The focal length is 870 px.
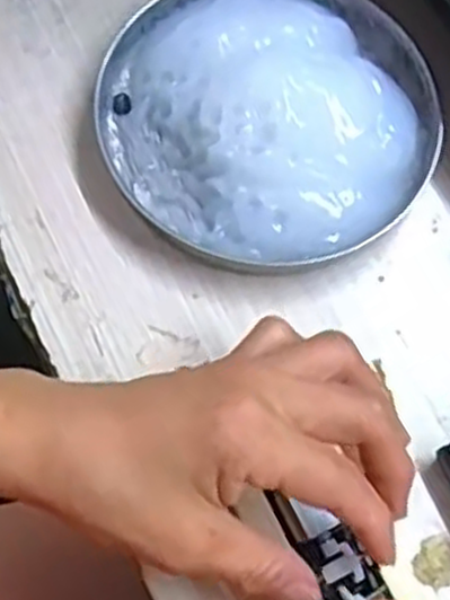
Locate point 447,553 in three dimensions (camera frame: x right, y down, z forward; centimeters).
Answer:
(8.3, 9.4, 32.8)

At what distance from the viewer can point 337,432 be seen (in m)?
0.280

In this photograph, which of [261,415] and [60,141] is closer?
[261,415]

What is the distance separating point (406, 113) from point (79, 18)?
6.22 inches

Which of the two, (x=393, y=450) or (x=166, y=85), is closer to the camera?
(x=393, y=450)

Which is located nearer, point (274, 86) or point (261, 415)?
point (261, 415)

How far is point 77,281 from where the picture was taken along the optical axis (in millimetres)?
357

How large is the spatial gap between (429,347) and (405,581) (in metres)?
0.092

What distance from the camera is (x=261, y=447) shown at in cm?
25.4

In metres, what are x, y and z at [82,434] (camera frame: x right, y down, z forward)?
(-0.043, 0.041, 0.265)

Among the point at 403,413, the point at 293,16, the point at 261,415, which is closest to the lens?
the point at 261,415

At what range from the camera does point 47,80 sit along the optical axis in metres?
0.392

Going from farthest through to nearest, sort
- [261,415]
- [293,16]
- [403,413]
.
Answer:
[293,16] → [403,413] → [261,415]

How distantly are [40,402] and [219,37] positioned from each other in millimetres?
183

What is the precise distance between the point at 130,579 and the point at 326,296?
22.2cm

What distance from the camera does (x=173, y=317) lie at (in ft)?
1.172

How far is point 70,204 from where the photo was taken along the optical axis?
36.7 centimetres

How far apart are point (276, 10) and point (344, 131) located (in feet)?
0.233

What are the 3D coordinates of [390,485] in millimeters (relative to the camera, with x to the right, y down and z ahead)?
(56, 62, 296)

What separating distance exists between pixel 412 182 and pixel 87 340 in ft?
0.496

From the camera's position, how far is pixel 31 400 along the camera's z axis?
280mm

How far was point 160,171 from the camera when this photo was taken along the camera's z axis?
376mm

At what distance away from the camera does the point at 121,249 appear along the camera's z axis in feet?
1.183
